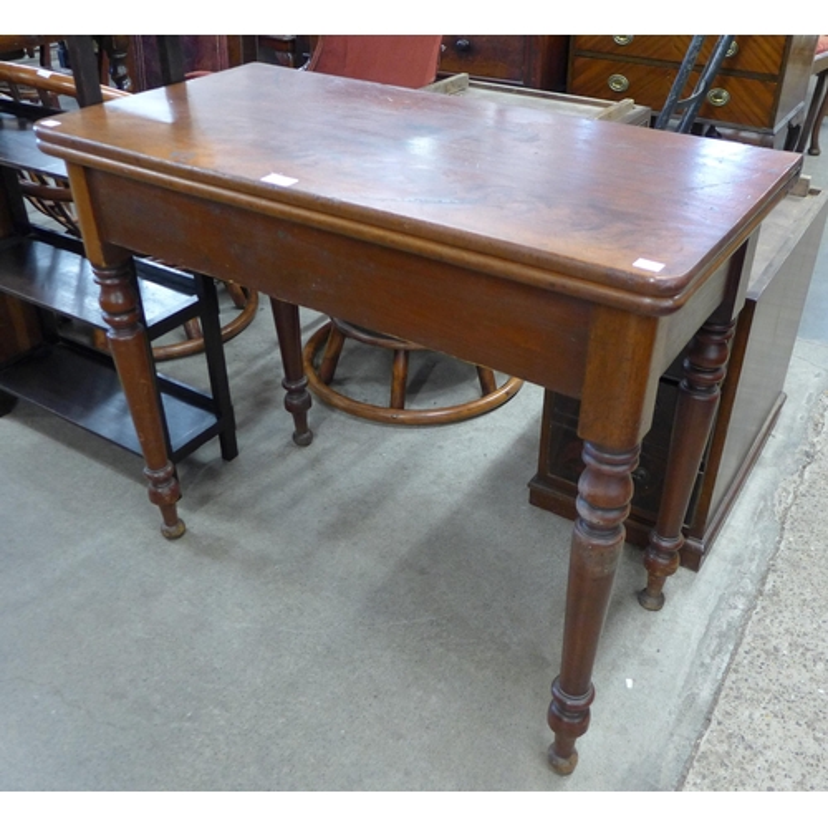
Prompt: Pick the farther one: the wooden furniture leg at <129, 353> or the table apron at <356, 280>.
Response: wooden furniture leg

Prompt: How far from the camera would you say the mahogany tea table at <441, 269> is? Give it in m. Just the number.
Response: 1.58

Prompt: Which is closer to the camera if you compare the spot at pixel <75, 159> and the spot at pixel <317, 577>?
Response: spot at pixel <75, 159>

